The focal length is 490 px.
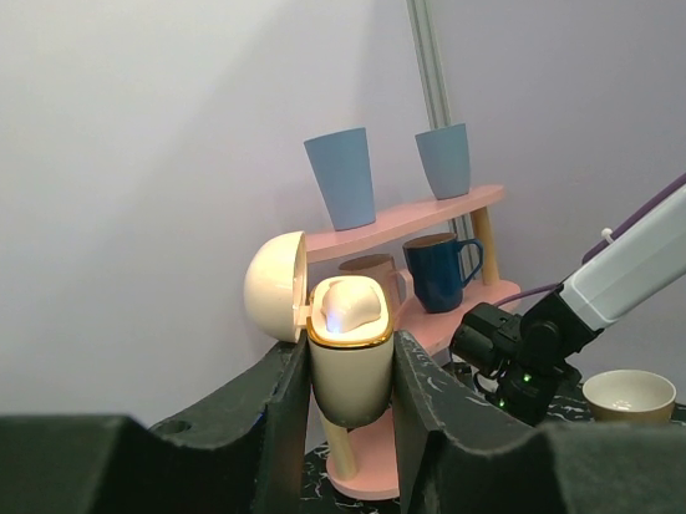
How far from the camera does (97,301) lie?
24.16 inches

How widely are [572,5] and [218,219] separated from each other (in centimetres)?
62.4

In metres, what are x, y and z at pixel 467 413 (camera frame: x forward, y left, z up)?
(0.081, -0.021, -0.027)

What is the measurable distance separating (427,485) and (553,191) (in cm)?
85.3

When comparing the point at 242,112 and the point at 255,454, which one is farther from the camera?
the point at 242,112

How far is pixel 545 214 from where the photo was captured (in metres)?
0.85

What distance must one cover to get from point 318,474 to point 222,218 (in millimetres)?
418

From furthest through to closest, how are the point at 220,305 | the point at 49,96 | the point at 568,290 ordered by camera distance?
the point at 220,305 > the point at 49,96 > the point at 568,290

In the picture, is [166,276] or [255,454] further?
[166,276]

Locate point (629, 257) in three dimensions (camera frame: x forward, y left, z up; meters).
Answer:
(0.397, -0.240, 0.000)

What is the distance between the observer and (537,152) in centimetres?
83.7

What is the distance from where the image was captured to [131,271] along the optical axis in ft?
2.10

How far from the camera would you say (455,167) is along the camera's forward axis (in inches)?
29.12

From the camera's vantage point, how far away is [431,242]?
749mm

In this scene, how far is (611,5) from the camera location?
699mm

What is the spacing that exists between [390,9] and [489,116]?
0.889ft

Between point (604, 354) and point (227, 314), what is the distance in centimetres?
64.4

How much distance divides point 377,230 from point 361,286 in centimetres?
47.4

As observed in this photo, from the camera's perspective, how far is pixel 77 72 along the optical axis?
59.8 centimetres

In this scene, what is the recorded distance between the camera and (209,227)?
0.70 metres

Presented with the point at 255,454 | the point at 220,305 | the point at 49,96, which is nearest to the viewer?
the point at 255,454

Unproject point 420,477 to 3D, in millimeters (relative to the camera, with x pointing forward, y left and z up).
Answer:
(74, -12, -35)

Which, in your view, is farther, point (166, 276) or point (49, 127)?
point (166, 276)
